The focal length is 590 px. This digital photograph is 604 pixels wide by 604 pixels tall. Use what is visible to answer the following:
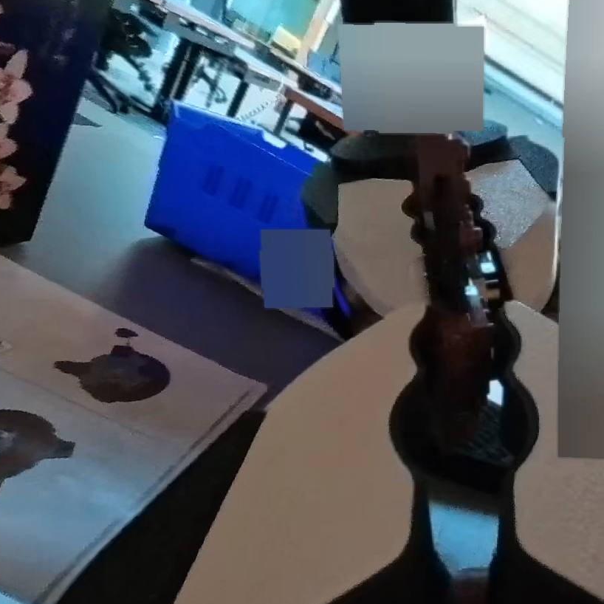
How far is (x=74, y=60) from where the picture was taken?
15.27 inches

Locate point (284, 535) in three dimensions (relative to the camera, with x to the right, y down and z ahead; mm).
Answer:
(-1, 30, 76)

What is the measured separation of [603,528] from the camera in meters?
0.065

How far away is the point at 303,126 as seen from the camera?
2.179m

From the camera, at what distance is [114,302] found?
41.3cm

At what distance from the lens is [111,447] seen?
0.938ft

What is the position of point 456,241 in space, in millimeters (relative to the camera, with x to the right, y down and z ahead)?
(35, -13, 126)

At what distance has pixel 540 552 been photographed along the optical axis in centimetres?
6.4

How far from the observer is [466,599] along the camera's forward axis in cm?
24.1

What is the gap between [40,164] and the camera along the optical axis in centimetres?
40.9

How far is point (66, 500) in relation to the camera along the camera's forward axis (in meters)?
0.249
